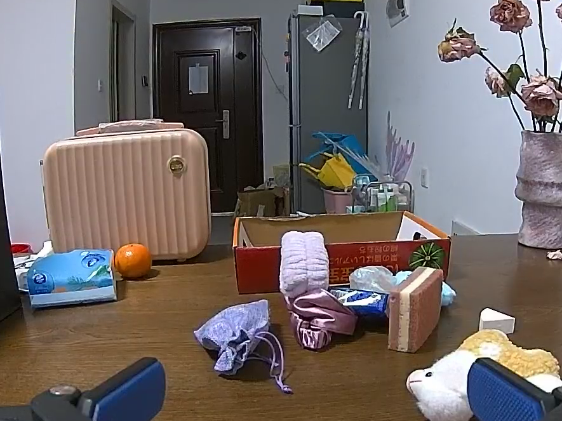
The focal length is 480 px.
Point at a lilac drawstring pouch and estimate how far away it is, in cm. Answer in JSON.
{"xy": [240, 334], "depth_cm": 44.1}
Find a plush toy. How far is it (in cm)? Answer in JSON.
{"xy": [438, 389], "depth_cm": 35.7}
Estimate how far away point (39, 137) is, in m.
2.638
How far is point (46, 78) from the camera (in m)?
2.552
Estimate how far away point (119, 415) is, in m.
0.105
